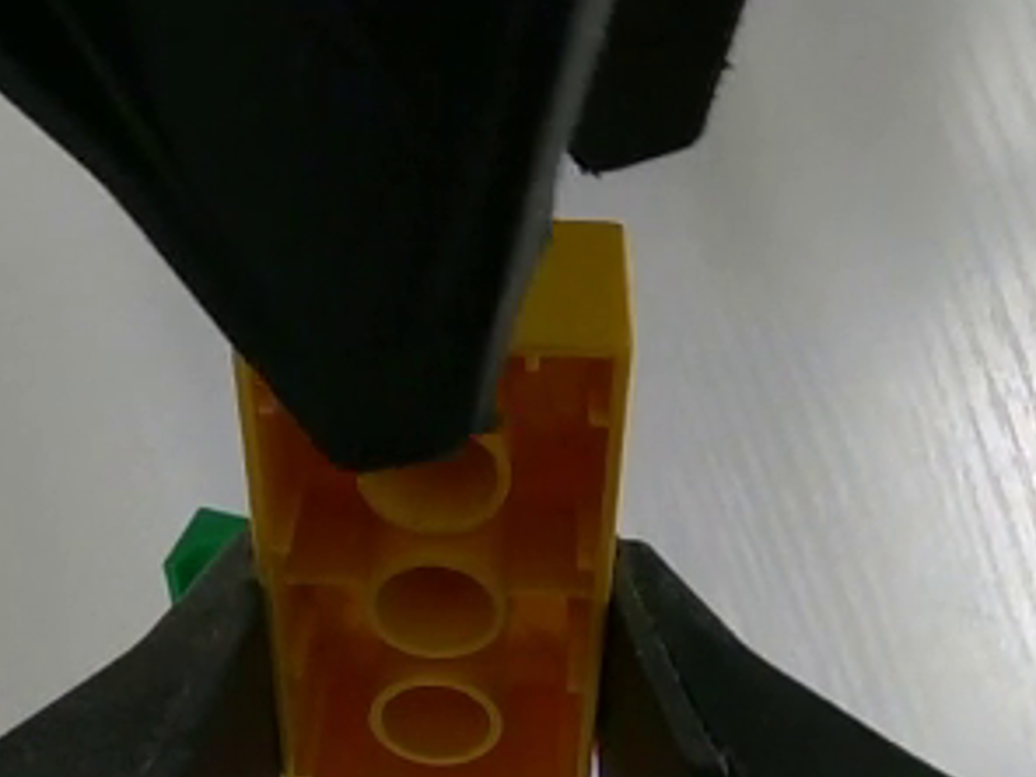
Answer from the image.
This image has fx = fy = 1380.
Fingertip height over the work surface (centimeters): 13.2
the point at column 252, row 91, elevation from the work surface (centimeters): 19.0
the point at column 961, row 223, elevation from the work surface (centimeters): 0.0
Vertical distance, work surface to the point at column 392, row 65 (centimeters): 19.3
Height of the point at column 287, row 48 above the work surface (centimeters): 19.2
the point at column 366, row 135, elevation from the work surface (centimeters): 19.0
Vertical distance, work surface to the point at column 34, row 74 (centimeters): 19.1
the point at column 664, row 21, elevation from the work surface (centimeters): 13.7
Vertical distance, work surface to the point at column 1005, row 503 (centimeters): 0.0
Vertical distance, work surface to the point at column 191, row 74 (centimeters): 19.0
